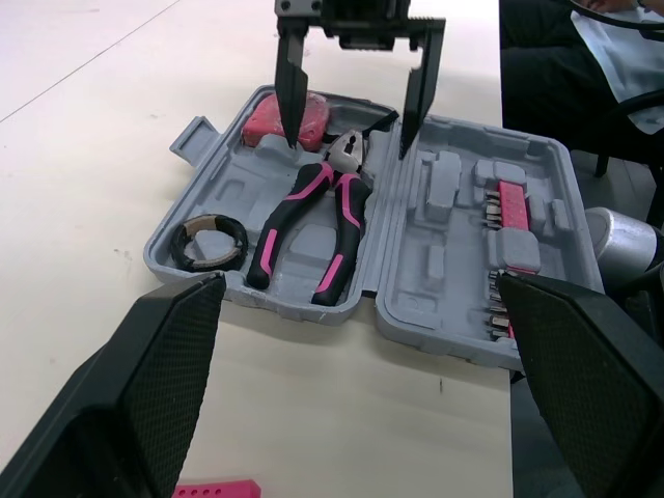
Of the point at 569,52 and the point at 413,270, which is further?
the point at 569,52

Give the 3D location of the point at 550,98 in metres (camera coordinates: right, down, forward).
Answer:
(0.466, -0.324, 0.852)

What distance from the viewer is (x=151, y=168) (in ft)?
0.96

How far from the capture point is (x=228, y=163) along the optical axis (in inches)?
11.24

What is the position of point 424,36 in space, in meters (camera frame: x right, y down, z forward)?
(0.053, -0.120, 0.226)

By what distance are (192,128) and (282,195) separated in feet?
0.24

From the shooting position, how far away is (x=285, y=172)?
0.936 feet

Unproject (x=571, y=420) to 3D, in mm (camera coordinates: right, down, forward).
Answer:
(44, 31, 73)

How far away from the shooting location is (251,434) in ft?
0.59

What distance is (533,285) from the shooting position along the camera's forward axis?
87 millimetres

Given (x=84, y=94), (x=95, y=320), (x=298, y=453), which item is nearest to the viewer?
(x=298, y=453)

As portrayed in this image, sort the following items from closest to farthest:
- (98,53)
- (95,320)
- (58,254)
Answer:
(95,320) → (58,254) → (98,53)

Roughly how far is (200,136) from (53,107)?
0.535 ft

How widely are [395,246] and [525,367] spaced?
14.8 cm

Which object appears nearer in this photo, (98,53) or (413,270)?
(413,270)

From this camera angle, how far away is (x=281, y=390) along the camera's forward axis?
0.634 feet

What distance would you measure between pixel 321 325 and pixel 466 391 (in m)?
0.08

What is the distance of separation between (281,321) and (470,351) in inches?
3.81

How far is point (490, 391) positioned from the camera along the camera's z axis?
0.650 feet

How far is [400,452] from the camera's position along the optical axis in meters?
0.18

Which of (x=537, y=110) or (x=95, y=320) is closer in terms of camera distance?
(x=95, y=320)

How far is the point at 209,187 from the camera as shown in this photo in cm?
26.5

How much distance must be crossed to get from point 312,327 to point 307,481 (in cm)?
7.4
